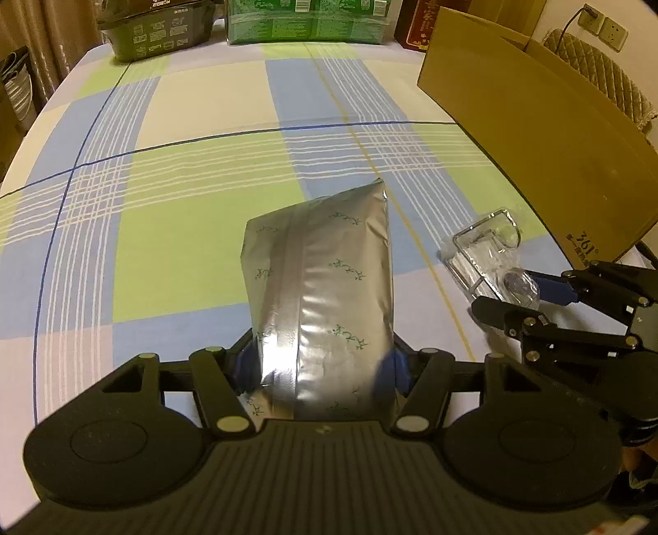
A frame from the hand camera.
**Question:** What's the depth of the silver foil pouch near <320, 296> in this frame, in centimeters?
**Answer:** ~12.2 cm

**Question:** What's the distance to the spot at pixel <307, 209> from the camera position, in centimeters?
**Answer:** ~14.0 cm

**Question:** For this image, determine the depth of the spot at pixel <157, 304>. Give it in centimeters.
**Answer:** ~17.8 cm

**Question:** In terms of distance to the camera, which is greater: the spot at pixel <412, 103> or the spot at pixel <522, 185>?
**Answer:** the spot at pixel <412, 103>

